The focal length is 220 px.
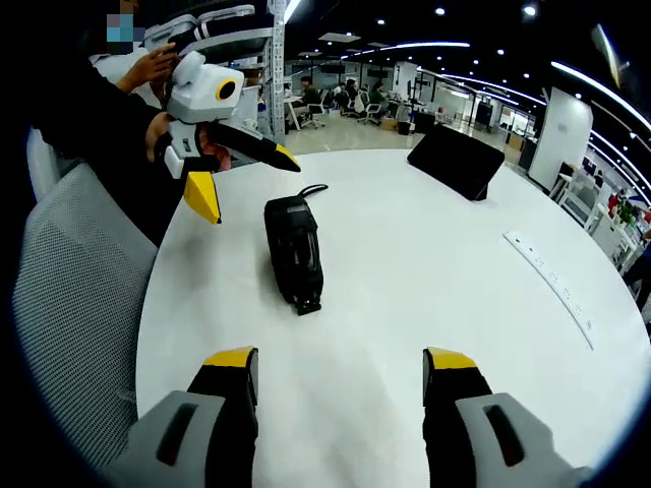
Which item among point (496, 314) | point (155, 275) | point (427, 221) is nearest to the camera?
point (496, 314)

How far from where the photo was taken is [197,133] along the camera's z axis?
170 mm

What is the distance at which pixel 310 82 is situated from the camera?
152.95 inches

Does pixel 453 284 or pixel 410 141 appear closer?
pixel 453 284

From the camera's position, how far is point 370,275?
0.243 meters

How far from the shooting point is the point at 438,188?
42.2 centimetres

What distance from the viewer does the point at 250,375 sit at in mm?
82

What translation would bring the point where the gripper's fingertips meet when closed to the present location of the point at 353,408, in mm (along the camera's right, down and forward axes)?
(12, 65, 13)

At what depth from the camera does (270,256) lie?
0.262 meters

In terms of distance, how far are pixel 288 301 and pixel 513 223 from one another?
470 mm

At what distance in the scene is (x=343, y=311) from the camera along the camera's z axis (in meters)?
0.207

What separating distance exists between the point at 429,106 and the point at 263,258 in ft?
19.769

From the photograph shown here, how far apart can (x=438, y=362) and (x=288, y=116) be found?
4620 mm

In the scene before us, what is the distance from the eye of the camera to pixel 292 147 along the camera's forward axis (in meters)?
2.971

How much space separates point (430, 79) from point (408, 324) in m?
6.380

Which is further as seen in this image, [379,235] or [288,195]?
[288,195]

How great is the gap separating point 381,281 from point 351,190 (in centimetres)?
21.3

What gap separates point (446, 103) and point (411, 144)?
2.620 metres

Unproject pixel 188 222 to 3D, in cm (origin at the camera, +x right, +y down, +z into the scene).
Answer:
(-25.9, -4.9, 32.2)

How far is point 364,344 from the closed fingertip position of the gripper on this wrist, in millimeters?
66

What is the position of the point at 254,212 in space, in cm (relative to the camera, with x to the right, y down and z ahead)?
(-12.9, -6.0, 33.4)

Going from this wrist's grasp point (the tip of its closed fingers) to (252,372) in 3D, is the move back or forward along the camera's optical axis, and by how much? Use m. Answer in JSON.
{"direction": "back", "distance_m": 0.038}

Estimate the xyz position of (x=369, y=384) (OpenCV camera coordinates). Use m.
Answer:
(0.030, 0.113, 0.153)

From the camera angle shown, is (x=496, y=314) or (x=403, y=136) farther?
(x=403, y=136)

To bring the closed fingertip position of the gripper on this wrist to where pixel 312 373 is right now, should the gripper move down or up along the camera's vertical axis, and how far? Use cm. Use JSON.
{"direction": "down", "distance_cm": 4.3}

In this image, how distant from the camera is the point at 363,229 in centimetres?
30.5

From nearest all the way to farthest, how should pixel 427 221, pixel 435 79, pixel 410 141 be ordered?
pixel 427 221 < pixel 410 141 < pixel 435 79
